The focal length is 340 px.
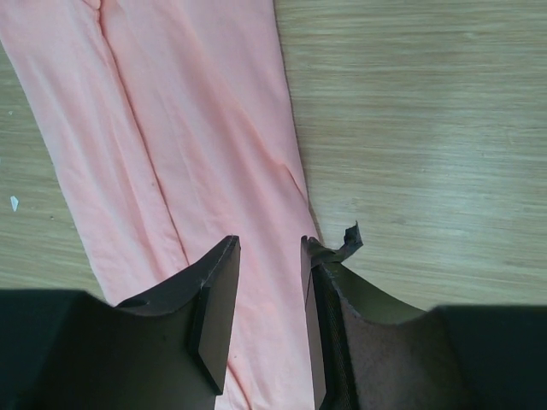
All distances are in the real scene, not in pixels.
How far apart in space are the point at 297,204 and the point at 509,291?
167mm

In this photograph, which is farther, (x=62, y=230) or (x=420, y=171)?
(x=62, y=230)

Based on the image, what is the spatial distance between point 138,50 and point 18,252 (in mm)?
256

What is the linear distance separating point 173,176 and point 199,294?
0.216 meters

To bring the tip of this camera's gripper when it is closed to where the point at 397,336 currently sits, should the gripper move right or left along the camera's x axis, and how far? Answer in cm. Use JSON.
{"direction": "right", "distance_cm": 1.9}

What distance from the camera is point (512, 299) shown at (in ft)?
0.789

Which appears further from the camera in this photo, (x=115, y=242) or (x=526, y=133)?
(x=115, y=242)

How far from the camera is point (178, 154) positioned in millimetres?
276

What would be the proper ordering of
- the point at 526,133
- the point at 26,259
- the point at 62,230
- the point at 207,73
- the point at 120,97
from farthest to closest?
the point at 26,259 > the point at 62,230 > the point at 120,97 > the point at 207,73 > the point at 526,133

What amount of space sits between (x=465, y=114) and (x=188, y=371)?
0.743 feet

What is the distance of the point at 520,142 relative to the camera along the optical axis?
21.4 cm

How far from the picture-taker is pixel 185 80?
25.8cm

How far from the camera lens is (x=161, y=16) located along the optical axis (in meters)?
0.249

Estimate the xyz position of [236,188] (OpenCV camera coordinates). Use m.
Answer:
(-0.031, -0.013, 0.271)

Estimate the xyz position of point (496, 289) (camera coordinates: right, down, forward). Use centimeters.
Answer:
(16.2, 6.2, 24.2)

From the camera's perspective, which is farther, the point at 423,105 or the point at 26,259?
the point at 26,259

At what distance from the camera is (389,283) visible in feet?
0.855

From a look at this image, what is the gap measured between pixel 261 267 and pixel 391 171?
131 mm

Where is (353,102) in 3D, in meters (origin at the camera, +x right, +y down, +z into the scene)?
(0.055, -0.071, 0.233)

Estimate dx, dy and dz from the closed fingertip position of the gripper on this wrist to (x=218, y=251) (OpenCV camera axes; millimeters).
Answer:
(-18, -1, -29)

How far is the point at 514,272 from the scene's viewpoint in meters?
0.235

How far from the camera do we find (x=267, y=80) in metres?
0.243

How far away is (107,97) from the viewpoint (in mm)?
278

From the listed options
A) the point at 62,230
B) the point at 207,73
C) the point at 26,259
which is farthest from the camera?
the point at 26,259

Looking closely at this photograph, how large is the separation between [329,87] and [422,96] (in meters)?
0.062

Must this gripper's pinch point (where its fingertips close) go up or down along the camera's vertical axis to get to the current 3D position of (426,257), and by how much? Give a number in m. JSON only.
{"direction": "down", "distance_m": 0.021}

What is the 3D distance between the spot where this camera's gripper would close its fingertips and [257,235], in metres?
0.129
